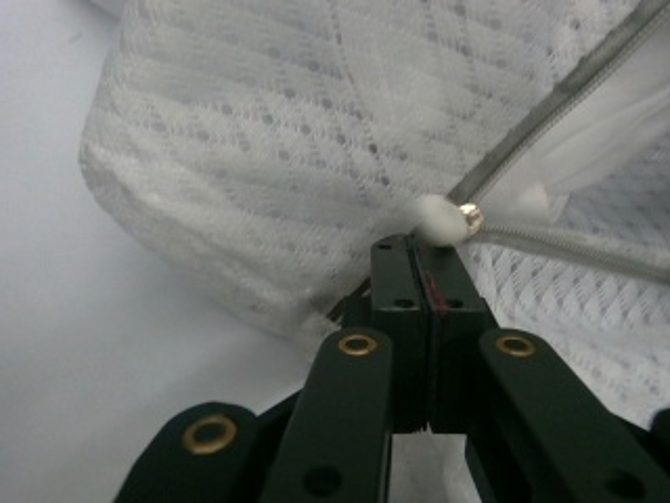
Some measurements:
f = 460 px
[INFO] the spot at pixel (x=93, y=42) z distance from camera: 160 mm
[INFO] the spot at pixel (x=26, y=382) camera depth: 114 mm
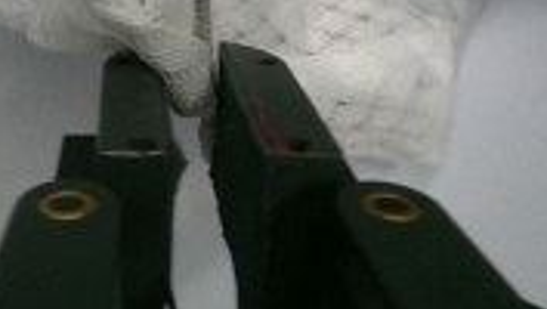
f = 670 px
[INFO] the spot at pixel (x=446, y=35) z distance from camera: 155 mm
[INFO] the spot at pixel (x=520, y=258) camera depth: 164 mm
